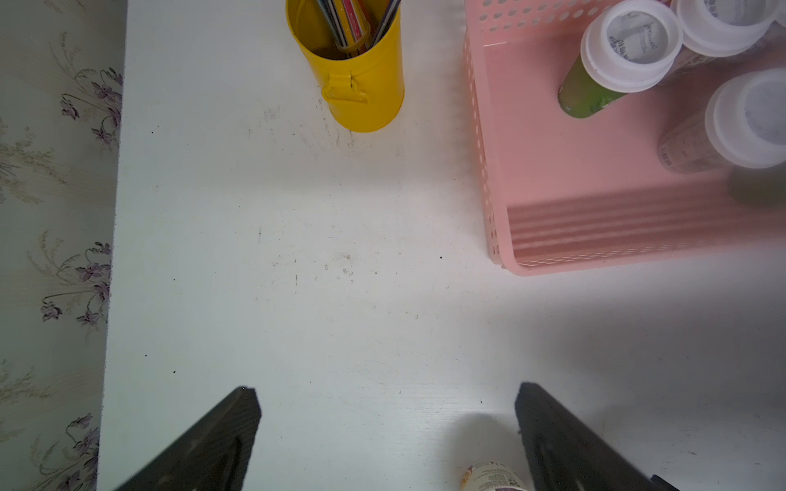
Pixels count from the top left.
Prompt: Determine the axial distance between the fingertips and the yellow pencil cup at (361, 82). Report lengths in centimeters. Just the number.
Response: 20.0

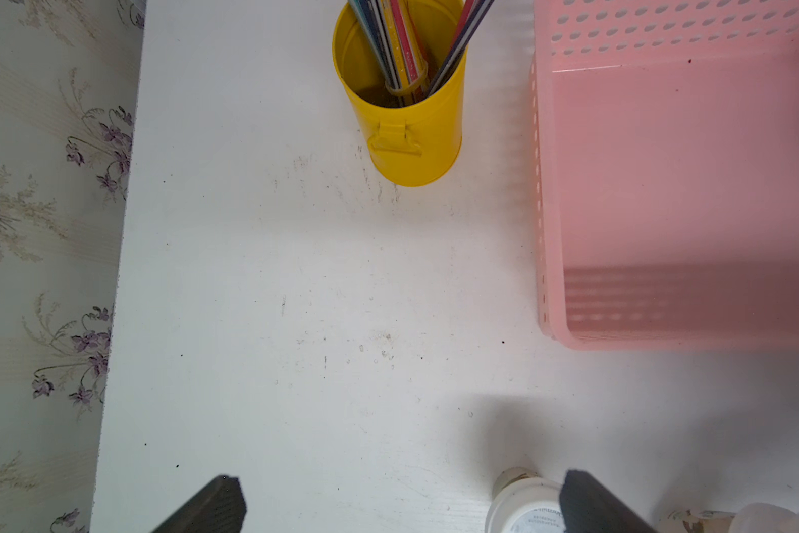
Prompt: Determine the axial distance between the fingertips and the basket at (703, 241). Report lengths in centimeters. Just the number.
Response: 21.2

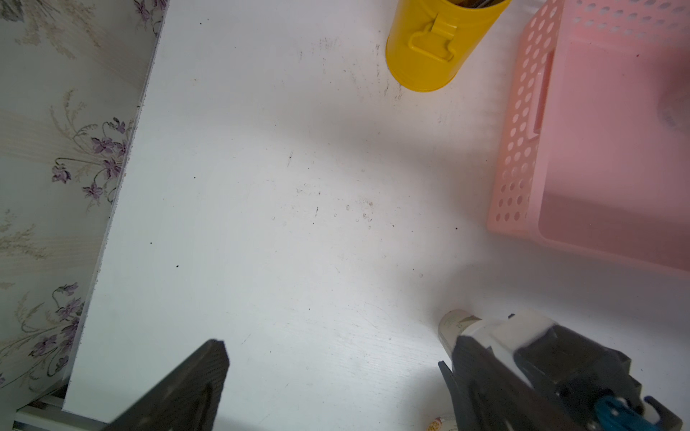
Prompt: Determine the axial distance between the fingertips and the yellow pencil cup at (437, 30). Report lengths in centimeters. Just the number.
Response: 16.9

